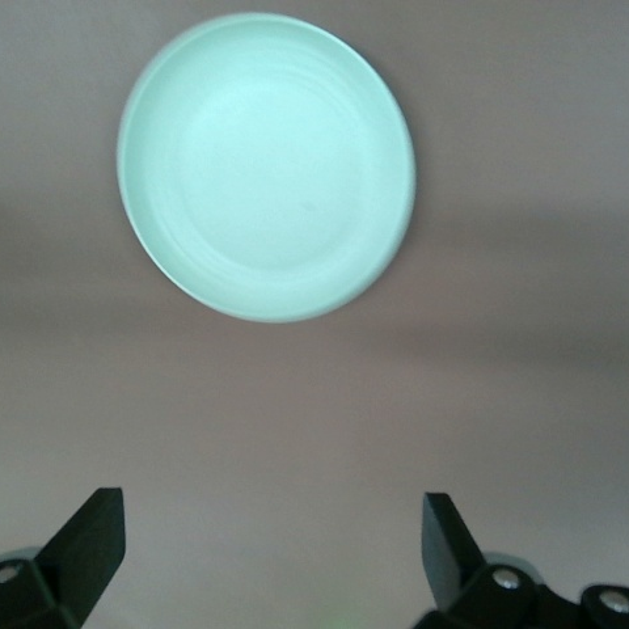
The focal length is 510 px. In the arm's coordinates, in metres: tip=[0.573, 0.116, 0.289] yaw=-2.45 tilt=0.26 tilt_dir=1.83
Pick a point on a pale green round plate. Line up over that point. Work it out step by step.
Pale green round plate: at (269, 164)
Where the gripper would land: (331, 273)
Error right in the image ≈ -0.051 m
Error up in the image ≈ 0.088 m
Image right, in the arm's axes = (cos(yaw), sin(yaw)) = (cos(-2.45), sin(-2.45)) = (-0.770, -0.638)
Image up, in the arm's axes = (-sin(yaw), cos(yaw)) = (0.638, -0.770)
Move = error right * image right + error up * image up = -0.051 * (-0.770, -0.638) + 0.088 * (0.638, -0.770) = (0.095, -0.035) m
New position = tip + move = (0.573, 0.116) + (0.095, -0.035) = (0.668, 0.081) m
Length of the move = sqrt(0.095^2 + (-0.035)^2) = 0.101 m
Already lined up (within 0.02 m)? 0.101 >= 0.02, so no
